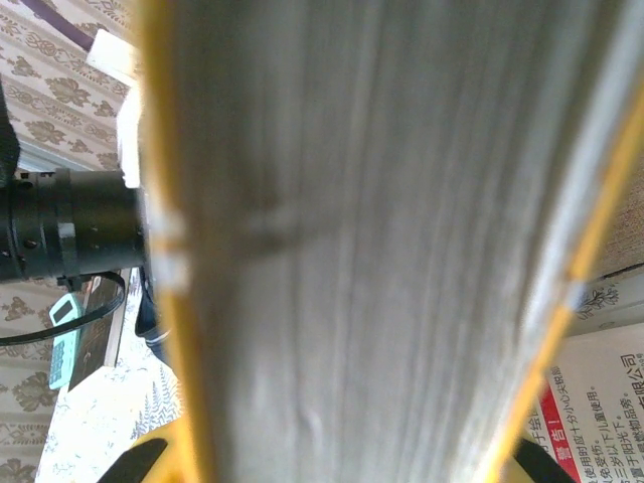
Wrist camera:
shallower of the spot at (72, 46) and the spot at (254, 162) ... the spot at (254, 162)
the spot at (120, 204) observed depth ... 21 centimetres
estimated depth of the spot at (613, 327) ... 16 centimetres
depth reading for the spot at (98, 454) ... 48 centimetres
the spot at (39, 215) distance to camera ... 19 centimetres
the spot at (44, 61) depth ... 66 centimetres
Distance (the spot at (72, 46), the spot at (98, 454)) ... 62 centimetres
